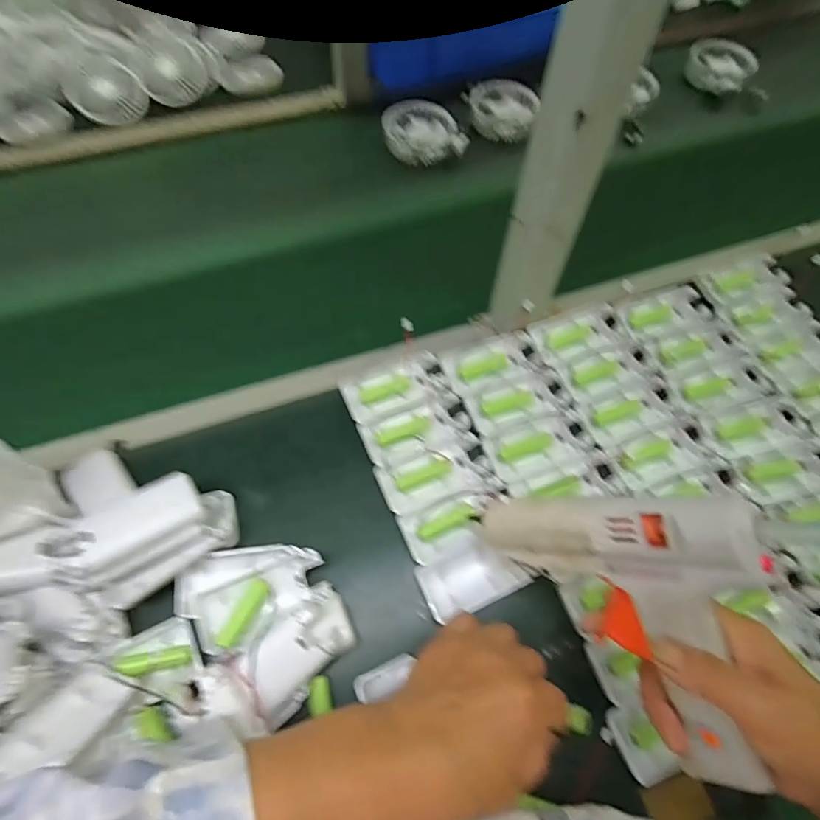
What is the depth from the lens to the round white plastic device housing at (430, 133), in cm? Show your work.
Edge pixels: (383, 138), (469, 139)
Real size across the line of sight: about 11.3 cm
Apparent size = sqrt((469 - 383)^2 + (139 - 138)^2) = 86 px
Focal length: about 470 px
Distance from the camera = focal length * real size / apparent size = 470 * 11.3 / 86 = 61.8 cm
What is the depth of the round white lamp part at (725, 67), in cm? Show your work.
Edge pixels: (684, 67), (759, 67)
Real size across the line of sight: about 10.5 cm
Apparent size = 759 - 684 = 75 px
Distance from the camera = focal length * real size / apparent size = 470 * 10.5 / 75 = 65.8 cm
